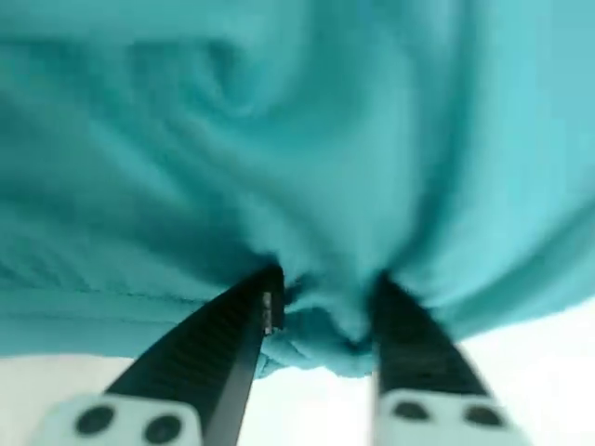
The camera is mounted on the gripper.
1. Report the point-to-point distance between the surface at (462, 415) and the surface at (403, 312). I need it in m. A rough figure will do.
0.04
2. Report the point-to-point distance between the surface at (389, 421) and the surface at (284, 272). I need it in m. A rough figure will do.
0.07
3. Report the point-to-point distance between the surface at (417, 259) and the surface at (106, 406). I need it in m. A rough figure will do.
0.09
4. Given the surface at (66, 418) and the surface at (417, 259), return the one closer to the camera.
surface at (66, 418)
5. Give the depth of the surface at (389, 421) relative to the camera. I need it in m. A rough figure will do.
0.07
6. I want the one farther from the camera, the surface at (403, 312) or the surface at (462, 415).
surface at (403, 312)
